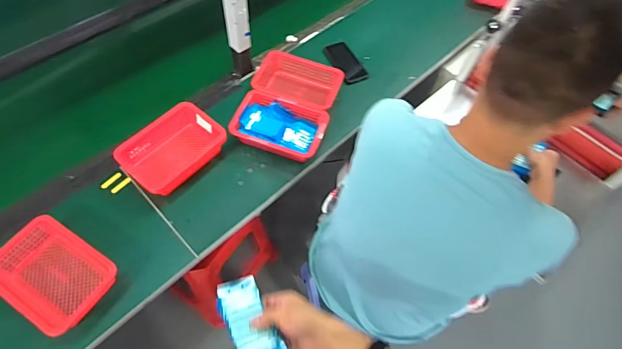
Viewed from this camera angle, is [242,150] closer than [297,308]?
No

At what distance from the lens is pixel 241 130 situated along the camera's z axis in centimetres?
91.9

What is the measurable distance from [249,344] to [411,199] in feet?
1.12

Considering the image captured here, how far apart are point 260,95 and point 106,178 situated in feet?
1.37

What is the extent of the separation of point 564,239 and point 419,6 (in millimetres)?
1023

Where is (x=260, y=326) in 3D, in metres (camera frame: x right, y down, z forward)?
(-0.069, 0.209, 0.508)

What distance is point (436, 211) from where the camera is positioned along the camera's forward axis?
24.36 inches

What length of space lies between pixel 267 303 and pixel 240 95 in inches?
25.05

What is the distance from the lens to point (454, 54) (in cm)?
119.4

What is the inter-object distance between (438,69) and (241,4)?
666mm

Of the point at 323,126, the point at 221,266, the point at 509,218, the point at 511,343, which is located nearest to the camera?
the point at 509,218

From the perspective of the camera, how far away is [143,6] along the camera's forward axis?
1186 mm

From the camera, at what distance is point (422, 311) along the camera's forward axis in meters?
0.69

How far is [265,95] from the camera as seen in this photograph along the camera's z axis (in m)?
0.96

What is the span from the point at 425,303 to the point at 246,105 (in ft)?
2.03

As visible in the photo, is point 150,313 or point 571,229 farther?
point 150,313

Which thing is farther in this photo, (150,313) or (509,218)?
(150,313)

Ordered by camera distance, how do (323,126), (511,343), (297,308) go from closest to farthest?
1. (297,308)
2. (323,126)
3. (511,343)

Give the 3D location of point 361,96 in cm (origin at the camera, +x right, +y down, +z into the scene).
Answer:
(15.0, -23.0, 109.2)

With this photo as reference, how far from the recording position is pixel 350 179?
0.70m

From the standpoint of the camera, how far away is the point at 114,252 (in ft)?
2.63

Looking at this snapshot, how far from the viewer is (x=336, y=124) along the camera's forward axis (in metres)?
1.09

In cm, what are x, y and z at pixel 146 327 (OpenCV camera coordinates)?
(-63.6, 59.1, 143.2)
